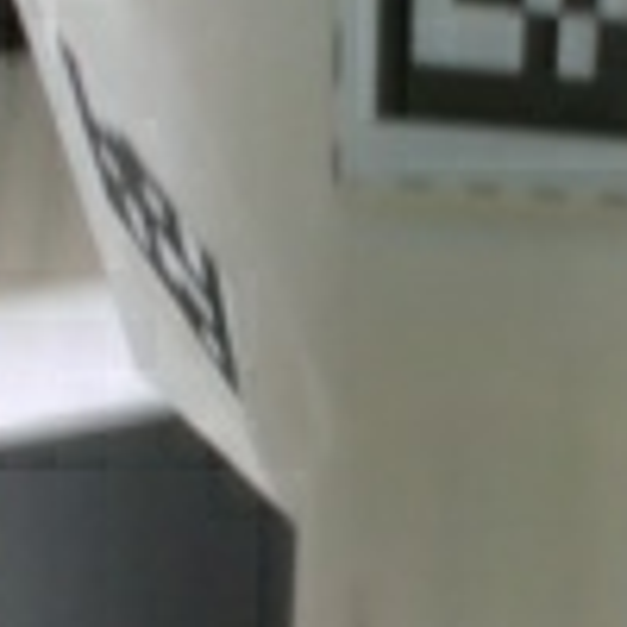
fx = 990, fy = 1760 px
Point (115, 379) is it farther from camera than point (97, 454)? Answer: no
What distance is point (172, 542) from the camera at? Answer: Its depth is about 26 cm.
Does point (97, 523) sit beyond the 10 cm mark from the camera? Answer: yes
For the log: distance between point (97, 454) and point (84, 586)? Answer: Estimated: 4 cm.
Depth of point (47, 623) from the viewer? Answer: About 28 cm from the camera.
